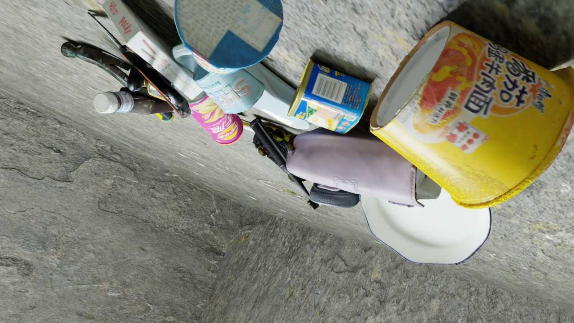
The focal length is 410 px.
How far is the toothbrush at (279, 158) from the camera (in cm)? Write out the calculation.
Opposite edges: (254, 137), (319, 205)
Physical size across the view ≈ 18.3 cm
Size in pixels = √((319 − 254)² + (205 − 137)²) = 94 px
Depth = focal length × physical size / size in pixels = 410 × 18.3 / 94 = 79.8 cm
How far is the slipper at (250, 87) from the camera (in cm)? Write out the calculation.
Opposite edges: (173, 48), (310, 127)
Physical size across the view ≈ 23.1 cm
Size in pixels = √((310 − 173)² + (127 − 48)²) = 158 px
Depth = focal length × physical size / size in pixels = 410 × 23.1 / 158 = 59.9 cm
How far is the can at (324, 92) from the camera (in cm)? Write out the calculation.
Opposite edges: (297, 87), (363, 112)
Physical size across the view ≈ 9.1 cm
Size in pixels = √((363 − 297)² + (112 − 87)²) = 71 px
Depth = focal length × physical size / size in pixels = 410 × 9.1 / 71 = 52.5 cm
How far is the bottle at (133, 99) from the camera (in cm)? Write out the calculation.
Opposite edges: (93, 105), (171, 107)
Physical size across the view ≈ 15.0 cm
Size in pixels = √((171 − 93)² + (107 − 105)²) = 78 px
Depth = focal length × physical size / size in pixels = 410 × 15.0 / 78 = 78.8 cm
